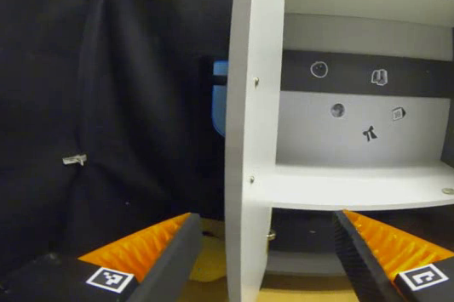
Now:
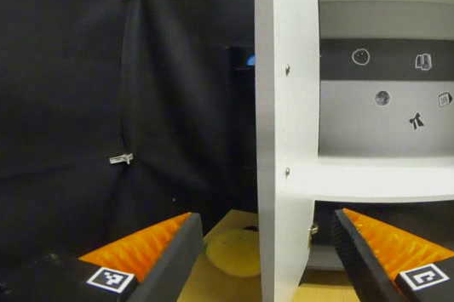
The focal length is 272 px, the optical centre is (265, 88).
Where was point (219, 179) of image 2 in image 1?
[172, 183]
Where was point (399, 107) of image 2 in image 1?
[354, 120]
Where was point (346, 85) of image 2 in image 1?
[303, 96]
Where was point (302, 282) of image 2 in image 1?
[262, 286]
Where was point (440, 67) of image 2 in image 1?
[395, 83]
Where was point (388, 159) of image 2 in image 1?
[342, 168]
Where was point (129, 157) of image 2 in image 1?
[82, 158]
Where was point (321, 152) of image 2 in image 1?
[278, 161]
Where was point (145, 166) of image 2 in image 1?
[99, 168]
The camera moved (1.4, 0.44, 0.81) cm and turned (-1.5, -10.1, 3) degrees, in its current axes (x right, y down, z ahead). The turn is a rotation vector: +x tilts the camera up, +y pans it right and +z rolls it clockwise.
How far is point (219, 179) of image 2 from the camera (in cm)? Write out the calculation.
In image 1: (172, 183)
Lens distortion: too large to triangulate
Depth by eye ≈ 98.7 cm
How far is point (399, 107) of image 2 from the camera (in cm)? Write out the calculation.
In image 1: (354, 120)
Lens distortion: too large to triangulate
Depth by eye ≈ 63.0 cm
